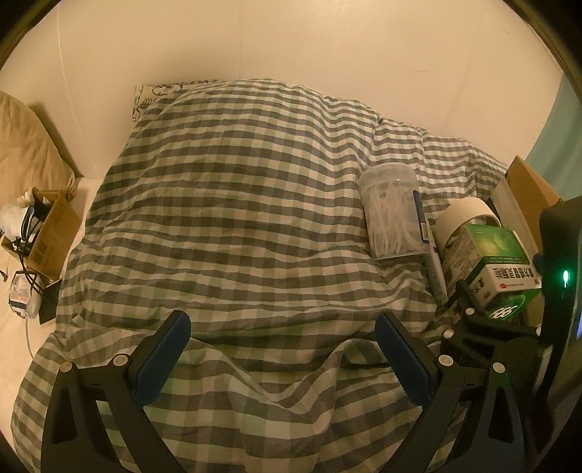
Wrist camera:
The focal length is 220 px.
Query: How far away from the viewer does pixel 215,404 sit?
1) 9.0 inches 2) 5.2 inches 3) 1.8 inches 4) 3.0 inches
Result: 4)
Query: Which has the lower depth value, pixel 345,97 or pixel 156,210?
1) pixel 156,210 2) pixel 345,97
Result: 1)
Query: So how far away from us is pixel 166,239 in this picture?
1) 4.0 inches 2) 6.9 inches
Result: 2)
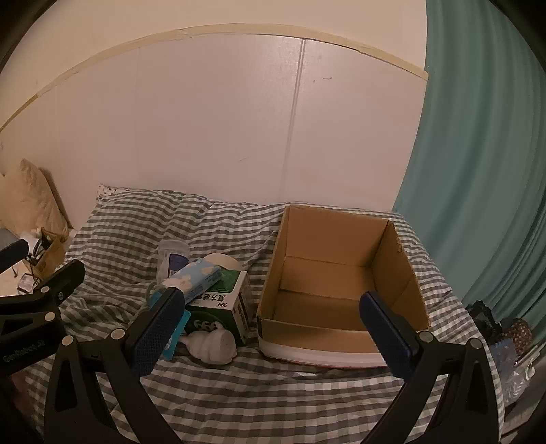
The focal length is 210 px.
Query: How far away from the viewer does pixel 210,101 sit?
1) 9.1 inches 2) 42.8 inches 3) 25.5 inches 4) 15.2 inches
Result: 4)
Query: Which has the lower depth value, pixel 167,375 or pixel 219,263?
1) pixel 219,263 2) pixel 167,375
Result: 2)
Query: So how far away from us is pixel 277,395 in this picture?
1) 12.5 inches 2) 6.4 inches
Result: 2)
